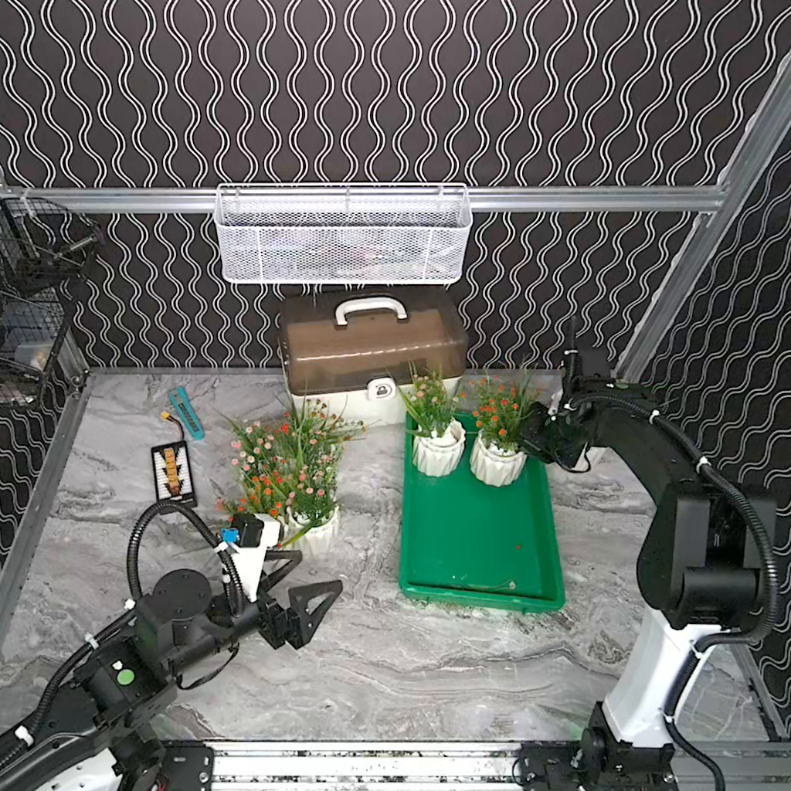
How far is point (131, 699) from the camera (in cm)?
55.2
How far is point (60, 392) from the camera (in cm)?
121.5
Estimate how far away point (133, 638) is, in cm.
61.4
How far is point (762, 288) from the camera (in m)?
0.884
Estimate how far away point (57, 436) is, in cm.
118.0
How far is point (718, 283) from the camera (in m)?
0.992
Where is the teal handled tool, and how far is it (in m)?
(195, 424), 1.129 m
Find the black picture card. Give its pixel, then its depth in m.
(176, 489), 1.022 m
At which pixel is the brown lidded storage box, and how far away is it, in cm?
(354, 349), 96.8 cm
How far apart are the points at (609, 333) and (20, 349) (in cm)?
109.7
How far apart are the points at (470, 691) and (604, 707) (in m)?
0.197
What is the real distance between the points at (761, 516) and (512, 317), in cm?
71.4
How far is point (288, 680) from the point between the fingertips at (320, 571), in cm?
22.8
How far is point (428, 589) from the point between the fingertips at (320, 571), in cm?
22.8
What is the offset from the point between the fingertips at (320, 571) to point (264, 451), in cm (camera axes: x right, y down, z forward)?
-9.0, -14.2, 19.6
